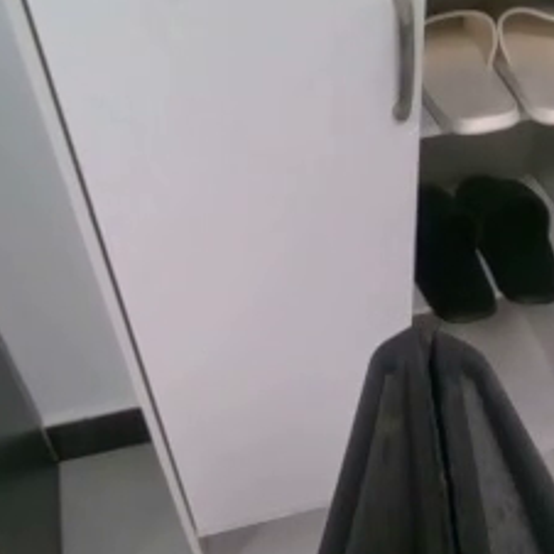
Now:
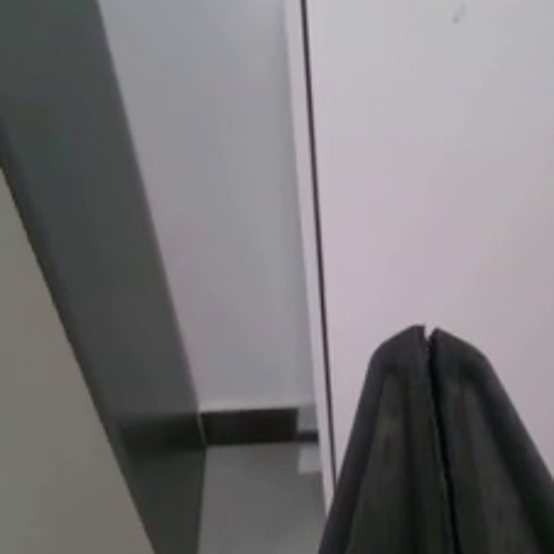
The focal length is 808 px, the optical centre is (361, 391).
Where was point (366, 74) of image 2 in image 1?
[97, 55]
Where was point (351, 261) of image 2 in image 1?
[131, 240]
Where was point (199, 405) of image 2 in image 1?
[42, 420]
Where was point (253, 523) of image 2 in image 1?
[116, 529]
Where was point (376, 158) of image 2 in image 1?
[128, 136]
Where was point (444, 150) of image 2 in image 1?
[193, 121]
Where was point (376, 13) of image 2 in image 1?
out of view
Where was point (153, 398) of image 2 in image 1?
out of view
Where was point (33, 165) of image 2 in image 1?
out of view
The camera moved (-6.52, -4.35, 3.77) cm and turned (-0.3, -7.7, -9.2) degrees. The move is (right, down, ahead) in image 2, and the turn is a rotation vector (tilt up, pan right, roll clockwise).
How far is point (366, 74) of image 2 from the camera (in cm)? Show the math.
In image 1: (97, 55)
Lens distortion: small
Corrected for the turn = (97, 55) rotated by (0.3, 7.7, 9.2) degrees = (267, 32)
Parallax in x = 267 - 366 = -99 px
Pixels from centre = 267 - 361 = -94 px
Depth = (focal length * move right - pixels from centre * move ahead) / parallax = (808 * (-6.52) - (-94) * 3.77) / (-99) = (-5268.16 - (-354.38)) / (-99) = -4913.78 / (-99) = 49.6 cm
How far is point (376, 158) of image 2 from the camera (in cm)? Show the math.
In image 1: (128, 136)
Lens distortion: small
Corrected for the turn = (128, 136) rotated by (0.3, 7.7, 9.2) degrees = (284, 113)
Parallax in x = 284 - 376 = -92 px
Pixels from centre = 284 - 361 = -77 px
Depth = (focal length * move right - pixels from centre * move ahead) / parallax = (808 * (-6.52) - (-77) * 3.77) / (-92) = (-5268.16 - (-290.29)) / (-92) = -4977.87 / (-92) = 54.1 cm
